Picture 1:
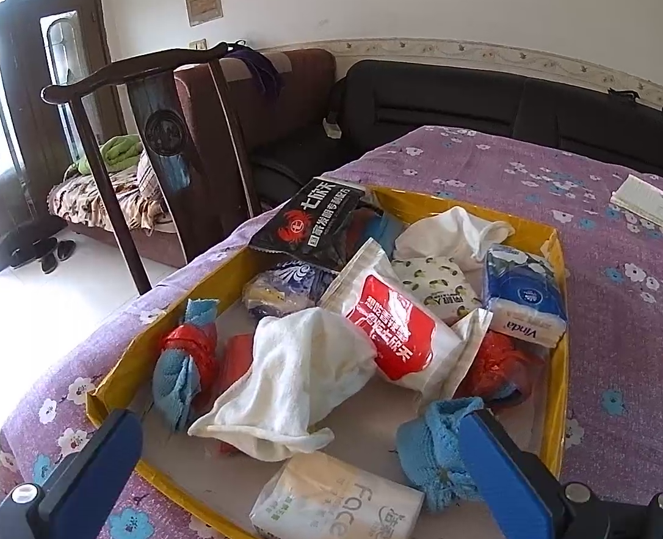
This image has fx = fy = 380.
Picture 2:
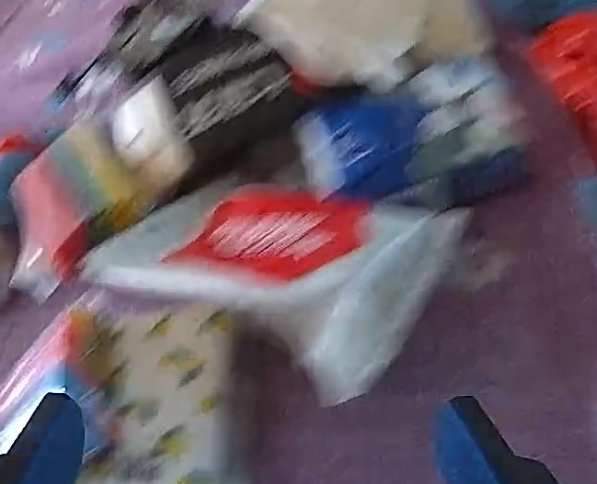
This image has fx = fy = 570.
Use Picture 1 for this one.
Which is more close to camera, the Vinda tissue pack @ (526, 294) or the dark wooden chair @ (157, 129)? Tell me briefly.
Going with the Vinda tissue pack.

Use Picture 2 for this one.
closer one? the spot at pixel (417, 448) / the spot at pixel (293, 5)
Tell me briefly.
Looks like the spot at pixel (417, 448).

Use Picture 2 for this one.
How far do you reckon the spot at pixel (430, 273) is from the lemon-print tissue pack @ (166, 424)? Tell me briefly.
About 9.1 cm.

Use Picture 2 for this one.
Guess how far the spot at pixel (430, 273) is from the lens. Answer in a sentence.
It's about 15.7 cm away.

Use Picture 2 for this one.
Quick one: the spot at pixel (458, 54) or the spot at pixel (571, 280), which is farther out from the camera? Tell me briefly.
The spot at pixel (458, 54), by depth.

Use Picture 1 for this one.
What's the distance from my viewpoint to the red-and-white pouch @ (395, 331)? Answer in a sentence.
The camera is 20.7 cm from the red-and-white pouch @ (395, 331).

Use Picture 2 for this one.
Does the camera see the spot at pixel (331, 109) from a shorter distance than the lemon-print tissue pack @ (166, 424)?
no

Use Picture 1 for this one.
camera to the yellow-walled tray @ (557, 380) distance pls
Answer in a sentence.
It's 17.5 cm away.

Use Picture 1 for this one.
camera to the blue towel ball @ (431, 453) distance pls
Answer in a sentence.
The blue towel ball @ (431, 453) sits about 15.0 cm away.

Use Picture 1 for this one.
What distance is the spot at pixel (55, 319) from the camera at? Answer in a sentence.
It's about 151.8 cm away.

